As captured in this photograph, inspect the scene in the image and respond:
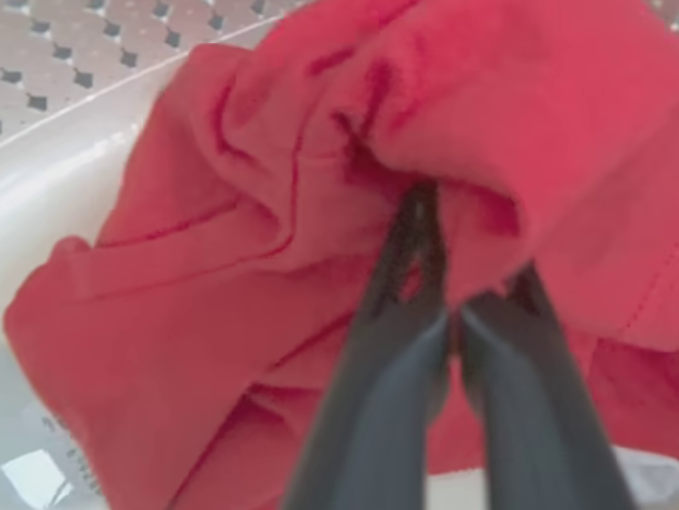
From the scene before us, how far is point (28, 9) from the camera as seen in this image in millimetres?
149

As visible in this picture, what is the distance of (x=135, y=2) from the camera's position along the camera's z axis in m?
0.165

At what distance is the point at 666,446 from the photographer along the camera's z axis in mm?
181

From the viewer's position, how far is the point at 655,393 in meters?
0.178

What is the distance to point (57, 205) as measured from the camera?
21.1cm

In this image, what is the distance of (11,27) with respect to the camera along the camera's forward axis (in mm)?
152

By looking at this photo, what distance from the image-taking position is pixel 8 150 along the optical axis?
7.98 inches
